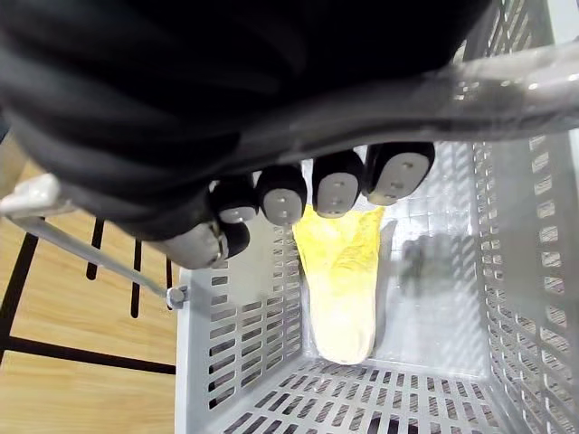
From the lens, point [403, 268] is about 0.305 meters away.
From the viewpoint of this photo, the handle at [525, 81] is 0.055 meters away.
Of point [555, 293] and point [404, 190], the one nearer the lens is point [404, 190].
